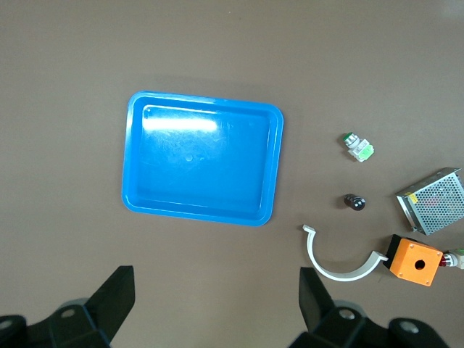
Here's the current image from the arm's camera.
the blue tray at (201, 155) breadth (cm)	33.2
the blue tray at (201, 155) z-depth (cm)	63.0
